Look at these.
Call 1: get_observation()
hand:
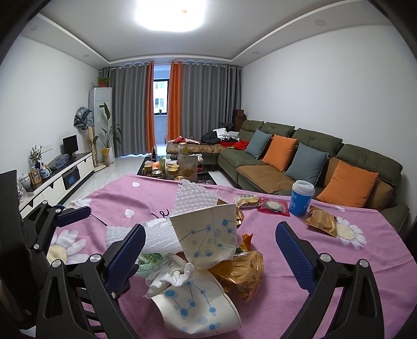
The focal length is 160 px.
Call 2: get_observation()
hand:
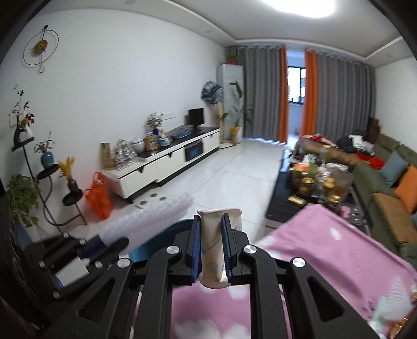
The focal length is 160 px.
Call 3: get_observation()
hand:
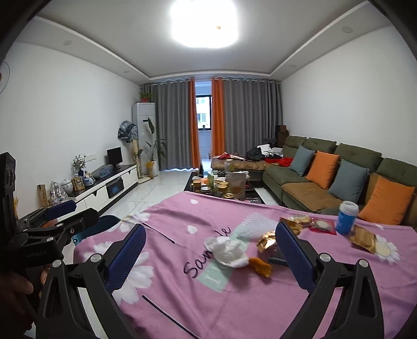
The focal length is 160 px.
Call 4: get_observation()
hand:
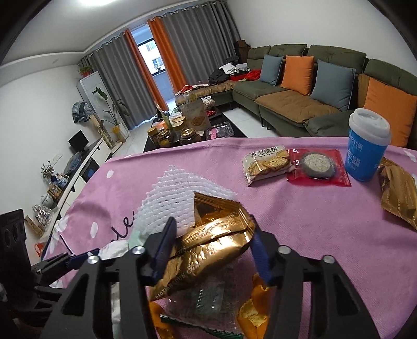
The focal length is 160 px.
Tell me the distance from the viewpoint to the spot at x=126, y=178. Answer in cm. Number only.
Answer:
28.4
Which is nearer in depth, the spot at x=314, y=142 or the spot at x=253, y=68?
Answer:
spot at x=314, y=142
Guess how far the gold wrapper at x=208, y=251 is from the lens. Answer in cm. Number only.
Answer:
9.0
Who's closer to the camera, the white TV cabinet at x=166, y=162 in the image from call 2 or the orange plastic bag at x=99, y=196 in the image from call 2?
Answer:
orange plastic bag
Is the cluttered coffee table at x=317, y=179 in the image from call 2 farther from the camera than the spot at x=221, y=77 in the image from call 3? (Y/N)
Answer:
N
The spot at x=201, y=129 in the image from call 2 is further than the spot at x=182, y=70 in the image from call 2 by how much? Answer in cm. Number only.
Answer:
65.0
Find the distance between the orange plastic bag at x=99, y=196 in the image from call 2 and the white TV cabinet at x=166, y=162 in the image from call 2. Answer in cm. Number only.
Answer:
92.7
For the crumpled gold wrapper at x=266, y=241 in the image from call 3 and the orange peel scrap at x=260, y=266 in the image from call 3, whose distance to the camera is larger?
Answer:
crumpled gold wrapper
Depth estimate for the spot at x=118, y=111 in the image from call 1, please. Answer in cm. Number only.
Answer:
317.1
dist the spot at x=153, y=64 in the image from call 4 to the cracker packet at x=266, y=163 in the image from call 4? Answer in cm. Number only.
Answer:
393.6
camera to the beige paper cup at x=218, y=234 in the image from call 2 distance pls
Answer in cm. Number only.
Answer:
12.5
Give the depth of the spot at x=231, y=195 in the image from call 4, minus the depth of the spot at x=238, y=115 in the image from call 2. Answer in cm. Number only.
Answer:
-315.1
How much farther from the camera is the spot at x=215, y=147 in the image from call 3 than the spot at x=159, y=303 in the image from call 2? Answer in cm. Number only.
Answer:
386.9
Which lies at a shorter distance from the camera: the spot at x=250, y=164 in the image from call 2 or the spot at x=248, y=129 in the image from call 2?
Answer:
spot at x=250, y=164 in the image from call 2
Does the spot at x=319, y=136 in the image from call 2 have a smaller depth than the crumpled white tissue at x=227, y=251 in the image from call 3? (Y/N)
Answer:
N
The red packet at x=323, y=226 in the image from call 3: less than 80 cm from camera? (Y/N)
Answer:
Y
